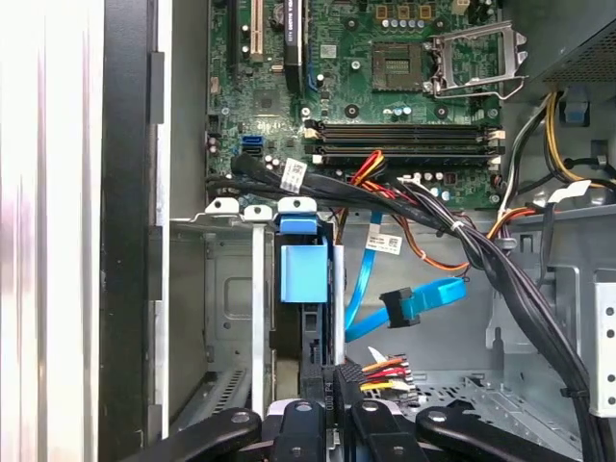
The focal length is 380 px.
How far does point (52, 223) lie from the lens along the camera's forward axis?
13.08 inches

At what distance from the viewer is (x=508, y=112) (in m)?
0.329

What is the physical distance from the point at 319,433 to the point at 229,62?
30.1 centimetres

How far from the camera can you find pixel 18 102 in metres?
0.334

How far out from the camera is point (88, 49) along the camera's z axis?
13.26 inches

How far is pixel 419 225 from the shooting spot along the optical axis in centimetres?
32.9

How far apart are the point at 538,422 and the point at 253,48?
1.133 feet

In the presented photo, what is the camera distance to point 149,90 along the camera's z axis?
0.162 m

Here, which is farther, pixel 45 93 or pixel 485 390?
pixel 45 93

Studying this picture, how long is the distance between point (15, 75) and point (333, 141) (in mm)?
288

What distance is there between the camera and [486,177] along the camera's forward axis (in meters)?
0.318

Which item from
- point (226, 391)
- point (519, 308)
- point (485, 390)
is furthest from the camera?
point (485, 390)

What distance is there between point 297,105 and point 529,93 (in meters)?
0.192

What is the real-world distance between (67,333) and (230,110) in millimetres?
239

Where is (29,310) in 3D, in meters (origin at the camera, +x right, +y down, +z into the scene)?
(-0.242, 0.066, 0.331)

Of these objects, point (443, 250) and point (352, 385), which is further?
point (443, 250)

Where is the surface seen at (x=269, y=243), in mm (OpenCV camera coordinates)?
(-17, 4, 182)

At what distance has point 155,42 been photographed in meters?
0.165

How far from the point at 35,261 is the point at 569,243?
0.413m

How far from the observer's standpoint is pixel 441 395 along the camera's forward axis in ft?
0.994

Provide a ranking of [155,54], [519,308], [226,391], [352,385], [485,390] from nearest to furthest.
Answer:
[352,385] < [155,54] < [519,308] < [226,391] < [485,390]

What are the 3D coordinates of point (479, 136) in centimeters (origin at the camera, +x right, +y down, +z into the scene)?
(14.2, -8.1, 31.0)
